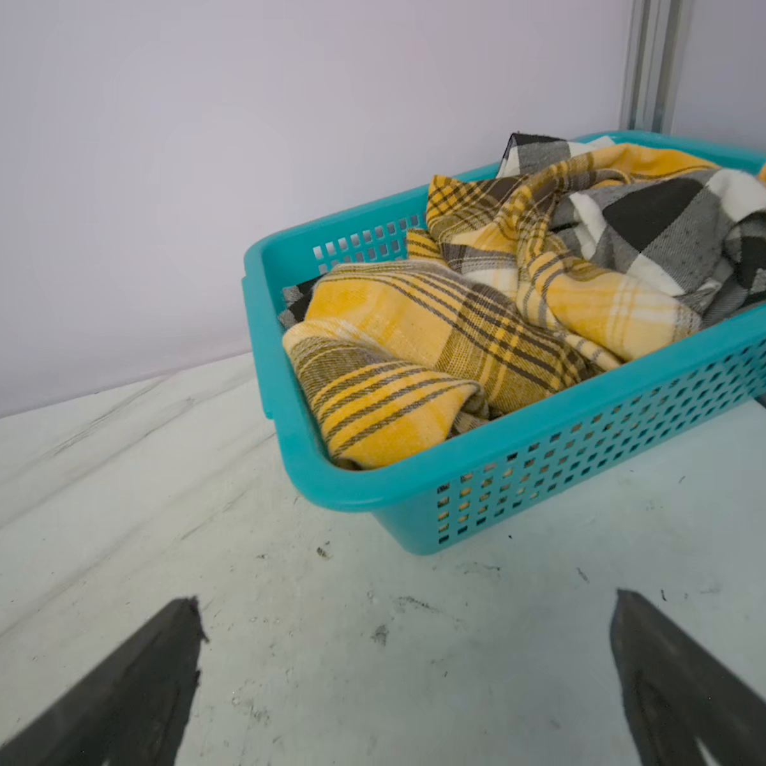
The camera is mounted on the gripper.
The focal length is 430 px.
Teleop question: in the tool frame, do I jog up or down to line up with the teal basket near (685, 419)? Down.
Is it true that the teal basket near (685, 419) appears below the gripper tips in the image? No.
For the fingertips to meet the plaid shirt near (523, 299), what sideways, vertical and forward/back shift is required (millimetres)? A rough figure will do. 72 millimeters right, 13 millimeters up, 171 millimeters forward.
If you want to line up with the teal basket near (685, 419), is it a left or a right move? Right.
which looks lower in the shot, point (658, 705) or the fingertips Point (658, 705).
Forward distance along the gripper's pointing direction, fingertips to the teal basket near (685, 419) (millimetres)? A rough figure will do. 148 millimeters.
